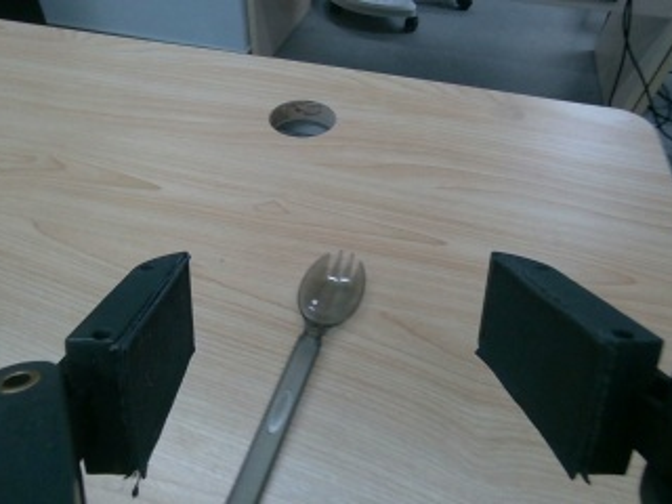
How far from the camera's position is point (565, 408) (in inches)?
2.91

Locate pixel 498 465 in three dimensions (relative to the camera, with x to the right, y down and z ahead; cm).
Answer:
(6.3, 8.3, 18.2)

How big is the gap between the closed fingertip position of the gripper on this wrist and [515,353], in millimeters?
44

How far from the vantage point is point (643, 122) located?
346 mm

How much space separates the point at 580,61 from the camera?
163.2 centimetres

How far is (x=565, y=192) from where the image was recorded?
0.954 feet

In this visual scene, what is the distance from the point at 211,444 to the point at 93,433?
0.12 metres

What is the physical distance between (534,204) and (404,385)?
0.15 meters

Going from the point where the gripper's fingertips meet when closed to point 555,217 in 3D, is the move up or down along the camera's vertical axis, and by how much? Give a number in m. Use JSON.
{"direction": "up", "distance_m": 0.027}

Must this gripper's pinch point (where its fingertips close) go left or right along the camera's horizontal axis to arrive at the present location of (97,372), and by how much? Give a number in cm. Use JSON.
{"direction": "left", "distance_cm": 3.4}

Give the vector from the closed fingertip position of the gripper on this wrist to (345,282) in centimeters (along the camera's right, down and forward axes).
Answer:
(0.5, 0.9, 11.6)

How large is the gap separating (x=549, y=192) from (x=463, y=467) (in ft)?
0.60

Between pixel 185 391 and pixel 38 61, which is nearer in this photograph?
pixel 185 391

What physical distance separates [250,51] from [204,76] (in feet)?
4.20

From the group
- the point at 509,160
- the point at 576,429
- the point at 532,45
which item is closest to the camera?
the point at 576,429

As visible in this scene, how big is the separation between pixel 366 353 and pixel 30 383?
16.2cm

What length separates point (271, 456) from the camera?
17.5cm

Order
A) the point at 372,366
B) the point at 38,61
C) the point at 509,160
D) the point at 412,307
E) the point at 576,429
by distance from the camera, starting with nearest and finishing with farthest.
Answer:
the point at 576,429 → the point at 372,366 → the point at 412,307 → the point at 509,160 → the point at 38,61

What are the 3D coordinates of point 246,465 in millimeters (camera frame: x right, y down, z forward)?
(-34, 81, 171)

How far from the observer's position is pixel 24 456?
48mm

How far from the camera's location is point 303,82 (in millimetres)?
368

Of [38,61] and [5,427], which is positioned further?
[38,61]

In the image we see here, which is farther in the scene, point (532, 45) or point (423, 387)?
point (532, 45)

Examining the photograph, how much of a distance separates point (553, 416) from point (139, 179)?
27.1 cm

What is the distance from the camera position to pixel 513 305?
0.289 feet

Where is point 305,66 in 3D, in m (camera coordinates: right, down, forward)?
(-0.027, -0.159, 0.387)

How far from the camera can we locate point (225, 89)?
0.36m
